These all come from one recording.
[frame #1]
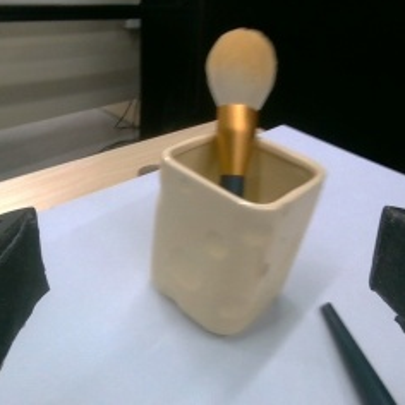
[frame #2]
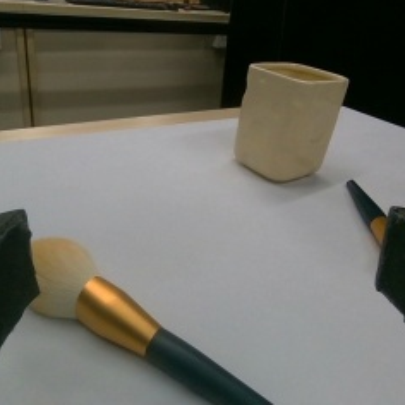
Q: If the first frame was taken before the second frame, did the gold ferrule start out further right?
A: yes
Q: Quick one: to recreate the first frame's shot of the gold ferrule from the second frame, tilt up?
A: no
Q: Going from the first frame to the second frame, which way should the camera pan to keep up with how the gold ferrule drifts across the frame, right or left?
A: left
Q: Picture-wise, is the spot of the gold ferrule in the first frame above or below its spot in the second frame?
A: above
